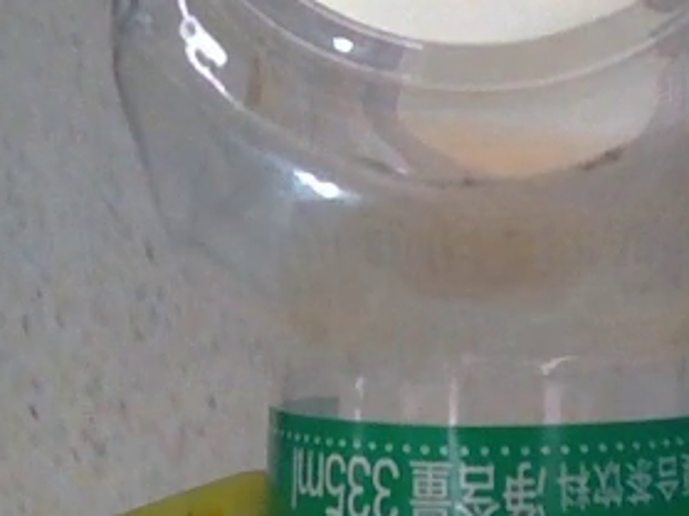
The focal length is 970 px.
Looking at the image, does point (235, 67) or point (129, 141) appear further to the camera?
point (129, 141)

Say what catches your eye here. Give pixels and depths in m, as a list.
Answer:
- bottle (482, 151): 0.057 m

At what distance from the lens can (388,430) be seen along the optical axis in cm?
6.4

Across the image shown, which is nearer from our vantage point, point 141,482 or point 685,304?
point 685,304

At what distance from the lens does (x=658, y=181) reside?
0.189 ft

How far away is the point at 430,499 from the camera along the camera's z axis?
0.206ft

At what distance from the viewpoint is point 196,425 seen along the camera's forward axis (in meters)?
0.312

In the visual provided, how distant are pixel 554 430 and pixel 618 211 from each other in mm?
14

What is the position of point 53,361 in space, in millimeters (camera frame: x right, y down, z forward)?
(-91, 32, 327)

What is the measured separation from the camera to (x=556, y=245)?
0.194 feet

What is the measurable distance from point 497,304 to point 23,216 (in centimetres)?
32.0

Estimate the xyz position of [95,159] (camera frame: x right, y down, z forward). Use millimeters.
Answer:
(-90, -37, 368)

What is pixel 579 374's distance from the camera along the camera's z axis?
61 mm

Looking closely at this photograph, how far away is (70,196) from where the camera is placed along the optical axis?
36.0 cm

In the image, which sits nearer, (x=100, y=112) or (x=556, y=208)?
(x=556, y=208)

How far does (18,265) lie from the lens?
347mm
